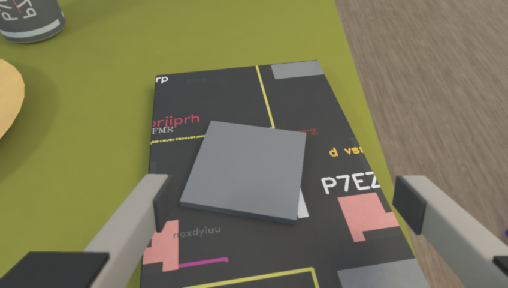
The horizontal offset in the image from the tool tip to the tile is 0.6 inches left.
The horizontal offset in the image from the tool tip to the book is 1.1 inches right.
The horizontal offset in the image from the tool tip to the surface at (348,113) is 2.0 inches right.
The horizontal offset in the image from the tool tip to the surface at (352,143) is 1.8 inches right.
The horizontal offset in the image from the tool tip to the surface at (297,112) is 0.6 inches right.
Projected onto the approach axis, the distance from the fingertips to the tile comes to 1.6 inches.
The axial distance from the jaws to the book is 1.2 inches.
